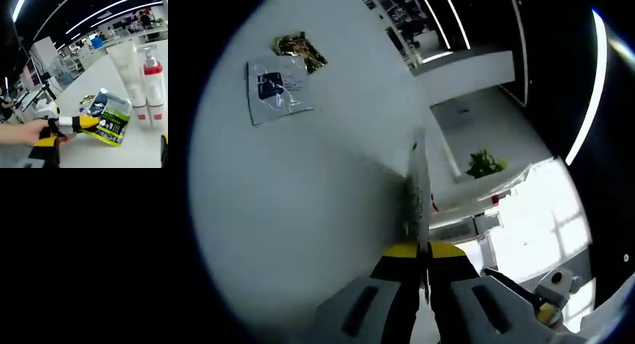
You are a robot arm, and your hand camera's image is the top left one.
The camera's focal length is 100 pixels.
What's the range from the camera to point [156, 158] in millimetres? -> 109mm or so.
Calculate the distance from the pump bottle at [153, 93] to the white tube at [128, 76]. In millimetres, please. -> ~70mm
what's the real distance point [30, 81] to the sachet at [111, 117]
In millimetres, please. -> Somewhere around 861mm.
